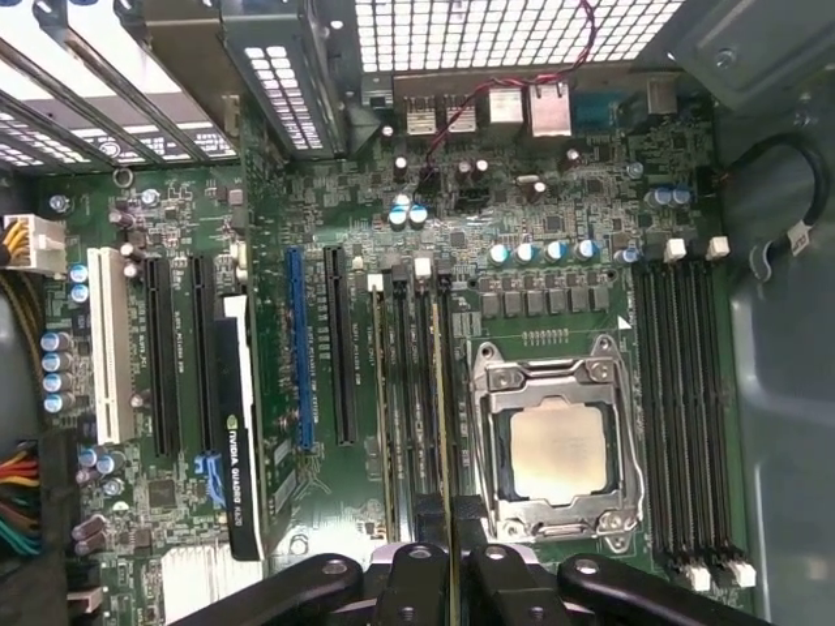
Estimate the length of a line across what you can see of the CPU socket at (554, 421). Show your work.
Physical span: about 8.4 cm
Endpoints: (551, 358), (562, 539)
Span in pixels = sqrt((562 - 551)^2 + (539 - 358)^2) = 181 px
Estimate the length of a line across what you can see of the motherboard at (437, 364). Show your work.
Physical span: about 31.4 cm
Endpoints: (59, 377), (732, 355)
Span in pixels = sqrt((732 - 59)^2 + (377 - 355)^2) = 673 px
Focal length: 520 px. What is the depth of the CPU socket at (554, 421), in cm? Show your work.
Distance from the camera = focal length * physical span / span in pixels = 520 * 8.4 / 181 = 24.1 cm
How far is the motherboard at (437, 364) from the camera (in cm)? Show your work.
Distance from the camera = focal length * physical span / span in pixels = 520 * 31.4 / 673 = 24.3 cm
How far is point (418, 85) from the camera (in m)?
0.216
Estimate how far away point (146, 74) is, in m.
0.161
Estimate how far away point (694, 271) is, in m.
0.241
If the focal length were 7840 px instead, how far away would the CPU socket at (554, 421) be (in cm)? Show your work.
Distance from the camera = focal length * physical span / span in pixels = 7840 * 8.4 / 181 = 363.8 cm
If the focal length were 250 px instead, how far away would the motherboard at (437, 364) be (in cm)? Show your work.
Distance from the camera = focal length * physical span / span in pixels = 250 * 31.4 / 673 = 11.7 cm
